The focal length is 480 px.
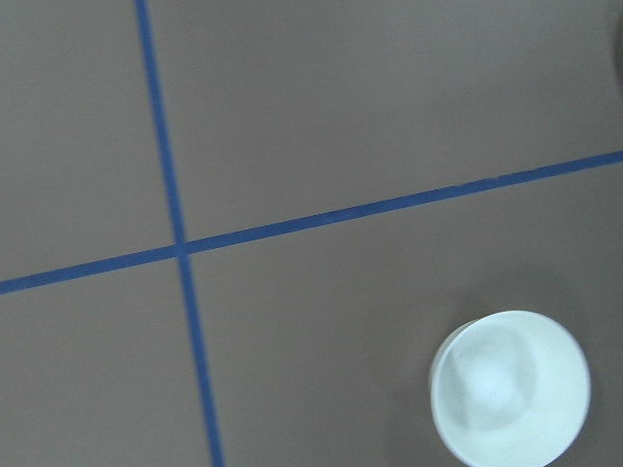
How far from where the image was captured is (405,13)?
1.350ft

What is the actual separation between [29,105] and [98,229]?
11.6 centimetres

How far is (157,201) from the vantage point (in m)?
0.391

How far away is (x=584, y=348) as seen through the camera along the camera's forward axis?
40.4 centimetres

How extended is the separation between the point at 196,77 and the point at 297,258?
172 millimetres

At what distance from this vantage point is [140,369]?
382 millimetres

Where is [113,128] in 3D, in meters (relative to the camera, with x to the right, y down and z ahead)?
(-0.161, -0.086, 0.392)

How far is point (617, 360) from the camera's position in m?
0.405

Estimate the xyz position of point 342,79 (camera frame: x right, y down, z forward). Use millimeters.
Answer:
(26, -130, 406)

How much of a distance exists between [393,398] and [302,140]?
0.228 meters

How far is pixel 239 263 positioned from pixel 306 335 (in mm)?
81

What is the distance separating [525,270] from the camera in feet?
1.330

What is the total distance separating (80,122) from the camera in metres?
0.391

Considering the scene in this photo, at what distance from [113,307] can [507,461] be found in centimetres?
33.5

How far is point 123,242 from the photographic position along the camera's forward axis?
38.7cm

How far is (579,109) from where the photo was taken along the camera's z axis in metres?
0.415

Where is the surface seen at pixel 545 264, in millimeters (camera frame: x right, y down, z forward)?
(200, 27, 407)

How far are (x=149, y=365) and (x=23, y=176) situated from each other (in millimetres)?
183
